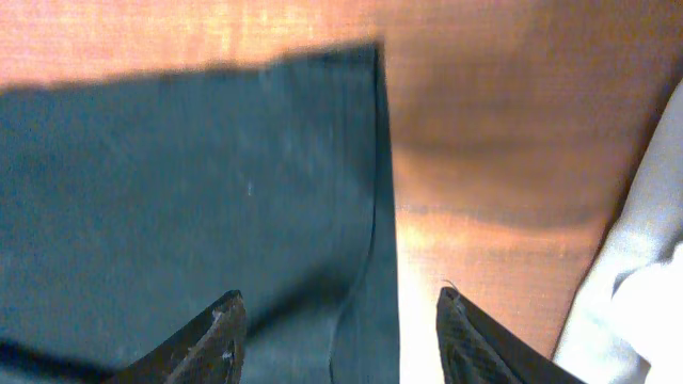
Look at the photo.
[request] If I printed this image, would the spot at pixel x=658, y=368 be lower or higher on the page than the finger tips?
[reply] lower
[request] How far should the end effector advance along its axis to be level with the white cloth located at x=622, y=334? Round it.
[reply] 3 cm
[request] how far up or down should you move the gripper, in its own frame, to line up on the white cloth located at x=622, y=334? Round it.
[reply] down by 4 cm
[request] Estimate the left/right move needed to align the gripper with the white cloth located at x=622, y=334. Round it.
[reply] right by 12 cm
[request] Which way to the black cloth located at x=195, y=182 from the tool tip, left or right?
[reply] left
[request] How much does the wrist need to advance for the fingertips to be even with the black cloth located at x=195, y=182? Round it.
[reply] 9 cm
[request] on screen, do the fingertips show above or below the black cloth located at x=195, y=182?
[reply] below
